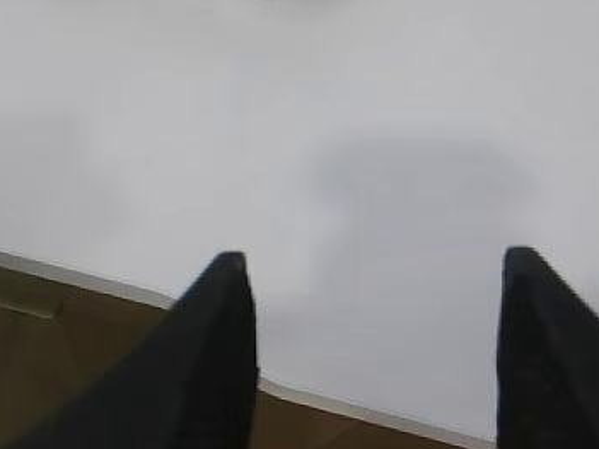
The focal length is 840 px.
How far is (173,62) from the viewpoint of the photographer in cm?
43.0

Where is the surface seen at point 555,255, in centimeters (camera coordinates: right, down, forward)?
(11.9, 1.5, 38.5)

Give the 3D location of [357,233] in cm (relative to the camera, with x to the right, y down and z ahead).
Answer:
(2.7, 0.4, 38.6)

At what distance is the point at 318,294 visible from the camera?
37.1cm

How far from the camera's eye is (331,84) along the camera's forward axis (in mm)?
428

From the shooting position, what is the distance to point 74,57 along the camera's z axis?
1.402 feet

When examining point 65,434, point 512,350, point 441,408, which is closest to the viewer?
point 65,434

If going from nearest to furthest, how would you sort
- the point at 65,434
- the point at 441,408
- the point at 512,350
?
1. the point at 65,434
2. the point at 512,350
3. the point at 441,408

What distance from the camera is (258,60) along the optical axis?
0.433 m

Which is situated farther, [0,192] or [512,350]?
[0,192]

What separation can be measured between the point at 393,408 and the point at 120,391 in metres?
0.274

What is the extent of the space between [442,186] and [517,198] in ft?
0.122

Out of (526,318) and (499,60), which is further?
(499,60)

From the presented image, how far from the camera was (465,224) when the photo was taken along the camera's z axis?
39.1 centimetres

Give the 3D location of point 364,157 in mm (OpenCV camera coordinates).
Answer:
(31, -32, 407)

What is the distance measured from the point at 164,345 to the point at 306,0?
1.271 feet

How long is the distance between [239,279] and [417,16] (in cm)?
37.4

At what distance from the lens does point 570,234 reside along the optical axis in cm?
39.0

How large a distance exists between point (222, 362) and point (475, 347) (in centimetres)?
27.9

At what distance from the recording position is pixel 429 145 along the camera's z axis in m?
0.412

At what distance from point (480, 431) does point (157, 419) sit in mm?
285

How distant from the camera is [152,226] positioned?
1.258 ft
